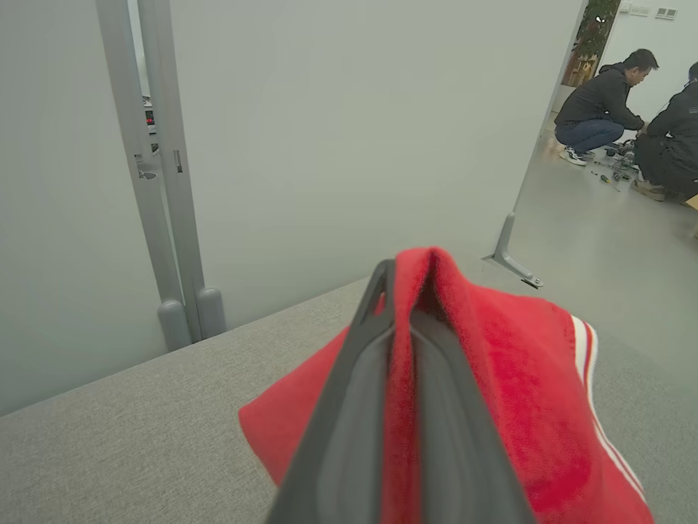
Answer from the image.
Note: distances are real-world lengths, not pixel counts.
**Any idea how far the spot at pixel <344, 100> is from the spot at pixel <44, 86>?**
My estimate is 43.3 centimetres.

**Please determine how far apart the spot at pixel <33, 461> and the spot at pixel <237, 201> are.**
Close to 44.0 centimetres.

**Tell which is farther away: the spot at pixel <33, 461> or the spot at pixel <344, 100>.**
I think the spot at pixel <344, 100>.

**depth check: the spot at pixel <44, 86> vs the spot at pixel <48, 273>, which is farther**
The spot at pixel <48, 273> is the farther one.

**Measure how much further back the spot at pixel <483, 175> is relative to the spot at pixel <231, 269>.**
31.9 centimetres behind.

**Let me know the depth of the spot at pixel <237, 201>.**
That's 64.8 centimetres.

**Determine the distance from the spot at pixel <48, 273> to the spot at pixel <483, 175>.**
About 100.5 centimetres, straight-line.

